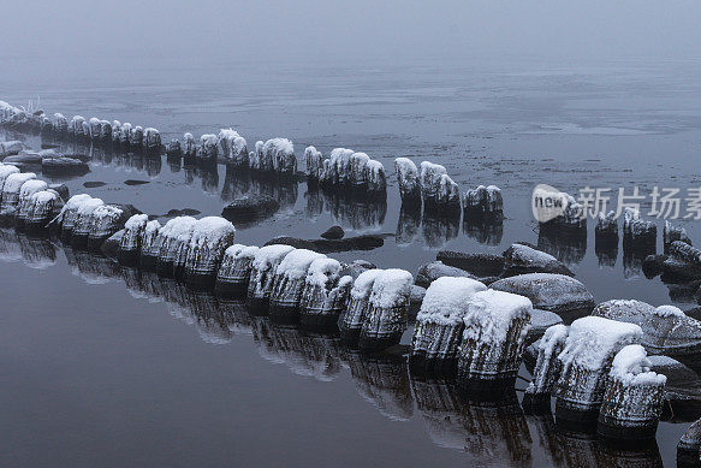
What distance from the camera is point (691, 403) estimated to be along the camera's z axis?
11.5 m

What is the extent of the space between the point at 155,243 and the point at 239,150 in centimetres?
1374

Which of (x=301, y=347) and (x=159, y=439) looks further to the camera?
(x=301, y=347)

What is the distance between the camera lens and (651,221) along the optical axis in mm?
20417

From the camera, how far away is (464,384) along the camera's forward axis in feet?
39.0

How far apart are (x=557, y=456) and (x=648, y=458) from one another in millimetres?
934

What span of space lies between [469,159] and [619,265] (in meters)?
13.8

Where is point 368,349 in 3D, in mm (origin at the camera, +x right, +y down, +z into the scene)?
(245, 1582, 13332)

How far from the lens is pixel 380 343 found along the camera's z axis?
13.2 meters

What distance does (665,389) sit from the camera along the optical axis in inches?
457

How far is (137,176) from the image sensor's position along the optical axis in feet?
101

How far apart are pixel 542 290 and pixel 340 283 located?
336 cm

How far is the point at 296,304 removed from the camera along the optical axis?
47.9 feet

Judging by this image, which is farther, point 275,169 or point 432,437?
point 275,169

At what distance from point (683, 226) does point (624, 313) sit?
8.69 m

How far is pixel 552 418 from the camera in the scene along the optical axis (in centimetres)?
1133

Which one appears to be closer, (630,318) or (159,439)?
(159,439)

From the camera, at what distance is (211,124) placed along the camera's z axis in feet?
149

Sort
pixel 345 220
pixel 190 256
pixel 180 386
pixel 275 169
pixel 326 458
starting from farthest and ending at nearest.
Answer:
pixel 275 169 > pixel 345 220 > pixel 190 256 > pixel 180 386 > pixel 326 458

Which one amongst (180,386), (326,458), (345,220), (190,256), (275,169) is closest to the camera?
(326,458)

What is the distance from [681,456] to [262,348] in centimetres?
603

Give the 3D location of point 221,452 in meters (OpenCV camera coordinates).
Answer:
(-1.41, 2.40, 10.65)

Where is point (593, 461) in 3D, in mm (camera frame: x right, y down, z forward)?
(2555, 2391, 10356)
